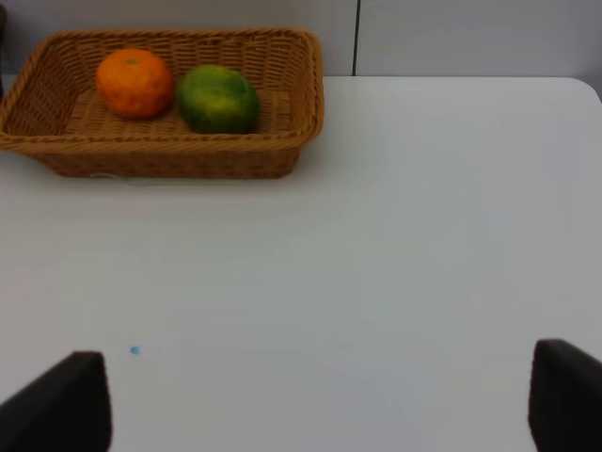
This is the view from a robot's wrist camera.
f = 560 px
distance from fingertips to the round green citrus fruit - 17.4 inches.
